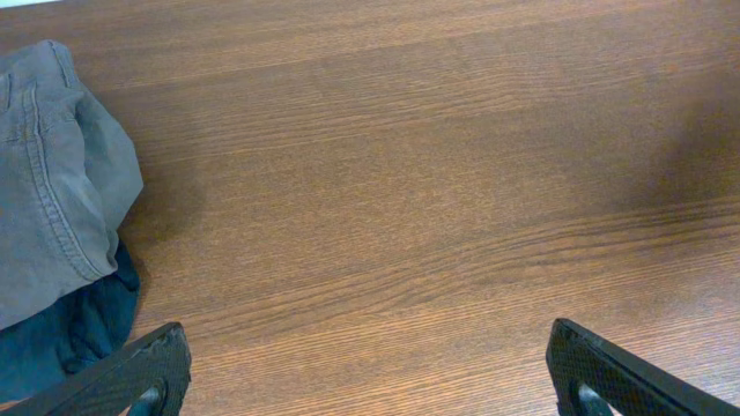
(1) Which way should I jog the tool to line it up with the dark blue cloth near 69,329, left or right?
Solution: Left
